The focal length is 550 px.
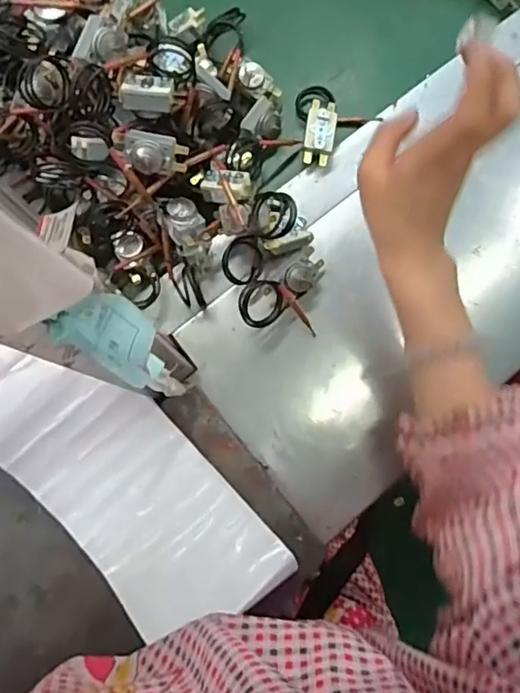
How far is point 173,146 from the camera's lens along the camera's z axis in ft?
1.423

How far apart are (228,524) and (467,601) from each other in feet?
0.592

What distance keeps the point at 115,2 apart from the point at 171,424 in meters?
0.356

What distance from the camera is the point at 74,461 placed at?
44.3 cm

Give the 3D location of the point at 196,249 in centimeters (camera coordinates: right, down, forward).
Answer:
(-5.4, -8.5, 47.5)

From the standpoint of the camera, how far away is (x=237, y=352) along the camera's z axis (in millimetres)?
497

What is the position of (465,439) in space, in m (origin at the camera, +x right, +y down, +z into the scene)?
(0.125, 0.055, 0.334)

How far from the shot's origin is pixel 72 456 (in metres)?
0.443

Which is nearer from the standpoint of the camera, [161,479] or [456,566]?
[456,566]

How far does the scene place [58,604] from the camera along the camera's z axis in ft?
1.469

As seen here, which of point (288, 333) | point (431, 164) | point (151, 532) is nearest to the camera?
point (431, 164)

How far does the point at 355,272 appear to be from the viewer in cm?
49.1

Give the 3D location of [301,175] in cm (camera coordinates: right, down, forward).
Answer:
(4.1, -16.6, 51.7)

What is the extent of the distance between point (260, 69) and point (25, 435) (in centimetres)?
38.4

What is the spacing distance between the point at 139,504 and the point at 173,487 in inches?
1.09

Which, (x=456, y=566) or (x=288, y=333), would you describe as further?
(x=288, y=333)

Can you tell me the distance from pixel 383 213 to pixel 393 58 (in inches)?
11.08

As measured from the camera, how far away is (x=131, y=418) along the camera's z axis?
1.468ft

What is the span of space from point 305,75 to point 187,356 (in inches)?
12.25

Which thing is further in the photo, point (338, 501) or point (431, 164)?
point (338, 501)

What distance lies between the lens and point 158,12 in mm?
481

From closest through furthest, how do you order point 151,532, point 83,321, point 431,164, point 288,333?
point 83,321, point 431,164, point 151,532, point 288,333

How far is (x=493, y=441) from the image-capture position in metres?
0.337
